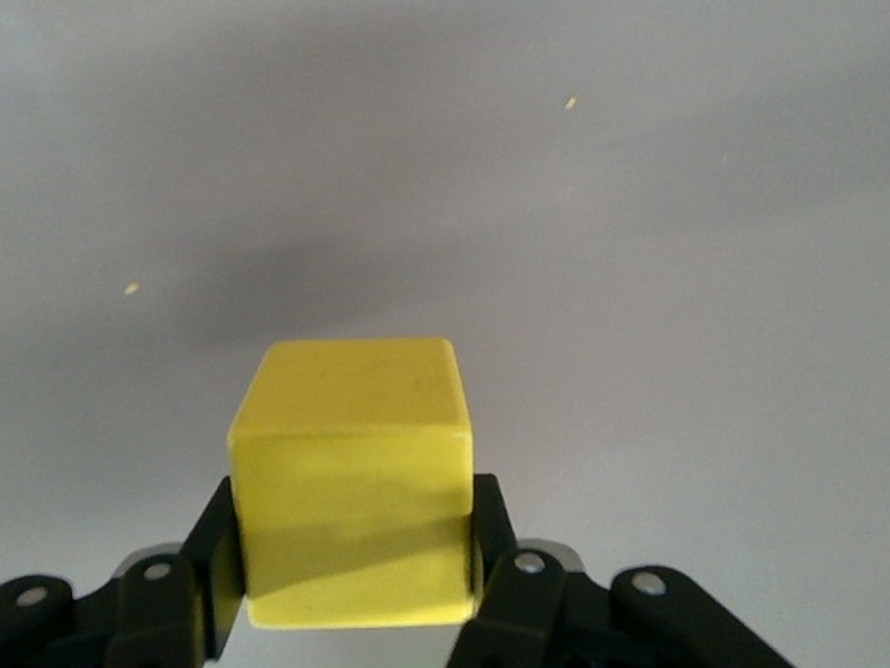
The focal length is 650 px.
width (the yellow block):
0.048 meters
